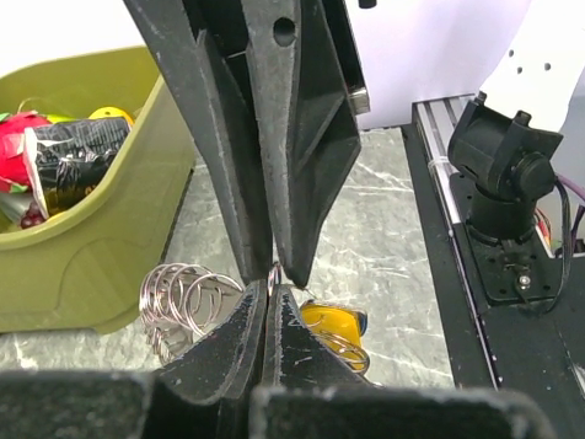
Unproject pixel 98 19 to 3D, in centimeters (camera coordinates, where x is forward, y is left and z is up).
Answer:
(67.6, 27.0, 27.9)

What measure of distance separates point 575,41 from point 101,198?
1.338 feet

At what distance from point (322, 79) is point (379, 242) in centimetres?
39.0

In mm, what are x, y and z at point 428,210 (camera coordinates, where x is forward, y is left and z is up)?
(576, -162, 10)

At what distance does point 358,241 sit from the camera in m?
0.56

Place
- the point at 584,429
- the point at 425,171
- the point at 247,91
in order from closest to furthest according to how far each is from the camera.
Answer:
the point at 247,91
the point at 584,429
the point at 425,171

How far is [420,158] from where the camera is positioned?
65.6 centimetres

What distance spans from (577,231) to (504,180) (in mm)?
143

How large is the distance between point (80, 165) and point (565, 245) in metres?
0.48

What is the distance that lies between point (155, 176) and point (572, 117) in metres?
0.56

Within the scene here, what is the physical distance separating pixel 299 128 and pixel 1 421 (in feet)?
0.45

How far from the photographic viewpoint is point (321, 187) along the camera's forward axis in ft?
0.59

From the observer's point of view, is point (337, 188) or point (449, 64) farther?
point (449, 64)

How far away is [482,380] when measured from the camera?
41.2 centimetres

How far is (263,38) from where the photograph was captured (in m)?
0.15

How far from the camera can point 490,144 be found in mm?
425

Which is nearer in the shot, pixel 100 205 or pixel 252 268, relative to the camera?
pixel 252 268

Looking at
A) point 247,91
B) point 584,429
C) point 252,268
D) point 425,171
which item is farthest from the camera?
point 425,171

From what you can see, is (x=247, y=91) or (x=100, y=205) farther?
(x=100, y=205)

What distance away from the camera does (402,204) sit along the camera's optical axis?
1.933 feet

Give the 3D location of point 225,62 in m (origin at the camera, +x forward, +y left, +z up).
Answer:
(0.167, 0.023, 0.054)

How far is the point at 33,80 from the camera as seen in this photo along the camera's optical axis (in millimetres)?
691

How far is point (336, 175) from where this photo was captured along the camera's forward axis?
0.614 ft
